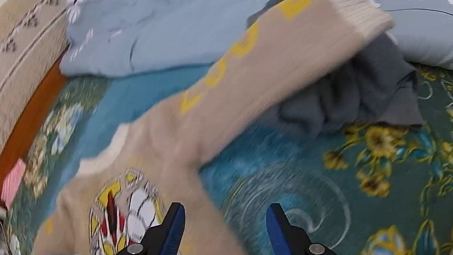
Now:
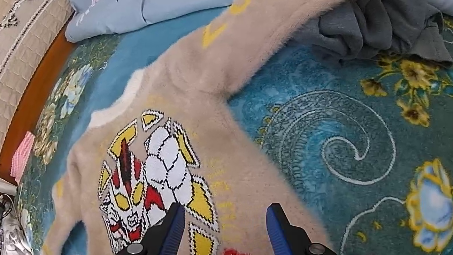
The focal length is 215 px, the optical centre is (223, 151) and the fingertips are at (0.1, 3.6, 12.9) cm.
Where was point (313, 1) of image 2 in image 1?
[277, 87]
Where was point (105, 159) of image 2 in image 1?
[92, 207]
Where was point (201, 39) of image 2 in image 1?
[179, 106]
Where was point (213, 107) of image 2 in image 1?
[186, 175]
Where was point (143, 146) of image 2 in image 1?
[125, 203]
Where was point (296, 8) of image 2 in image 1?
[261, 92]
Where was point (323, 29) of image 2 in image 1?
[285, 112]
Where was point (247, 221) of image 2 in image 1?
out of view
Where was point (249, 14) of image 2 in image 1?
[220, 90]
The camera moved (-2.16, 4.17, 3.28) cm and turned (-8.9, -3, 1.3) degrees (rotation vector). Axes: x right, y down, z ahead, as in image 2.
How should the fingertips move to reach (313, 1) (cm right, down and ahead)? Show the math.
In image 1: (277, 87)
Lens distortion: too large to triangulate
Depth by eye ≈ 13.6 cm
Right of the camera ≈ 7.6 cm
Down from the camera ≈ -12.5 cm
From the fingertips = (right, down, depth) − fingertips = (7.6, -12.5, 13.6) − (0.1, 3.6, 12.9) = (7.5, -16.1, 0.7) cm
Between the fingers? no
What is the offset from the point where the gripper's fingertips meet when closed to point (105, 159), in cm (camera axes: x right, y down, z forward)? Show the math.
In image 1: (92, 207)
Lens distortion: too large to triangulate
Depth by eye ≈ 31.0 cm
Right of the camera ≈ -19.1 cm
Down from the camera ≈ 1.3 cm
From the fingertips = (right, down, depth) − fingertips = (-19.1, 1.3, 31.0) − (0.1, 3.6, 12.9) = (-19.2, -2.3, 18.1) cm
Between the fingers? no
